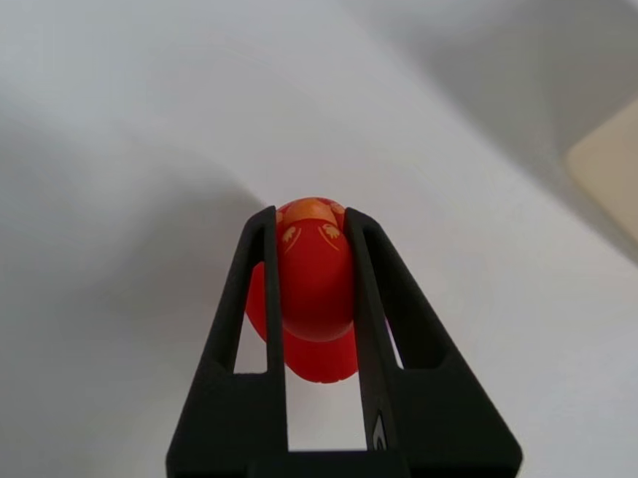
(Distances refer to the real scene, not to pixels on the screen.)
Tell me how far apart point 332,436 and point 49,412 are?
10.0 cm

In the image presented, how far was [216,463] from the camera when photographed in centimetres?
6.3

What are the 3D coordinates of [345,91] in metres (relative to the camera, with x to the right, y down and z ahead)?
(0.012, -0.067, 0.218)

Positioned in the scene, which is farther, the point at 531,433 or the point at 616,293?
the point at 616,293

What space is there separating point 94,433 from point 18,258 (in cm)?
7.1

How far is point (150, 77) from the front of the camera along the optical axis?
0.666 feet

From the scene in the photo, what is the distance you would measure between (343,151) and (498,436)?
0.507 ft

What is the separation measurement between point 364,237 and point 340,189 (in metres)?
0.081

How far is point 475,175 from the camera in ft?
0.703

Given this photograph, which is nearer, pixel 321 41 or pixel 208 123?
pixel 208 123

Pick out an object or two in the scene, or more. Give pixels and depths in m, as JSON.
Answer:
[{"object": "duck", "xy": [314, 283], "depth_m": 0.114}]

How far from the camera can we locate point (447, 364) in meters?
0.080

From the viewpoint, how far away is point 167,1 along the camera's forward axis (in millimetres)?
217

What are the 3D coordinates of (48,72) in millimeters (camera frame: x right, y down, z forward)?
(-118, -73, 195)

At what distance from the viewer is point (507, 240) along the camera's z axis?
20.6 cm

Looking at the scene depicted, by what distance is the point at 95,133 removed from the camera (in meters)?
0.190

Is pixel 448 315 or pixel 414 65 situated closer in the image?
pixel 448 315

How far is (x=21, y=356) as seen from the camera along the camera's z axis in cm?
15.8
